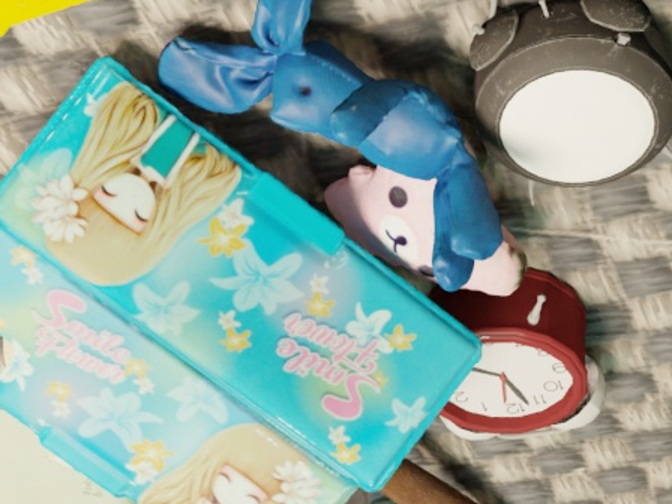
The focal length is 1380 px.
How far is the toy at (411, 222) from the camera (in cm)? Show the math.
Opposite edges: (328, 186), (521, 282)
True size: about 10.4 cm
Size in the image = sqrt((521 - 328)^2 + (282 - 186)^2) = 216 px
Distance from the camera = focal length * true size / size in the image = 1380 * 10.4 / 216 = 66.4 cm
